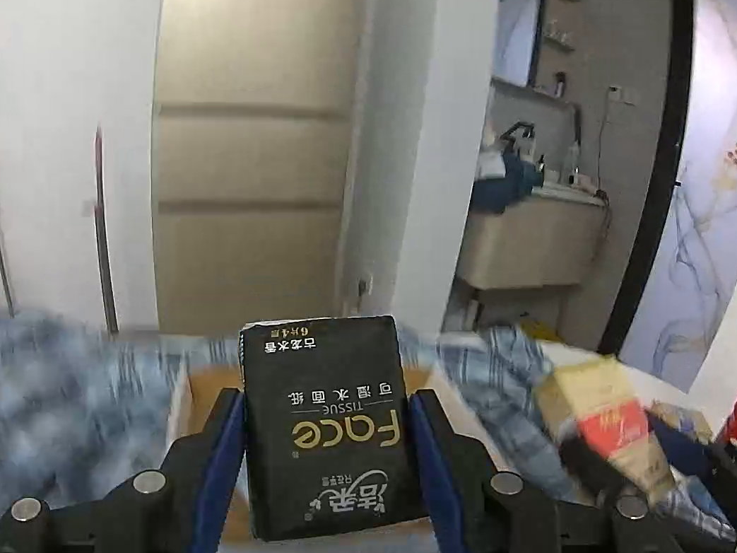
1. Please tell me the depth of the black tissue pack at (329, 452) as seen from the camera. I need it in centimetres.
10.5 centimetres.
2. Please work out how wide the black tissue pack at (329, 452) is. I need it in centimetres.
4.2 centimetres.
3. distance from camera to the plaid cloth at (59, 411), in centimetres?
31.1 centimetres.
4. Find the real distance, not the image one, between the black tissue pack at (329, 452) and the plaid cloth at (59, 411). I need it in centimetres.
31.6 centimetres.
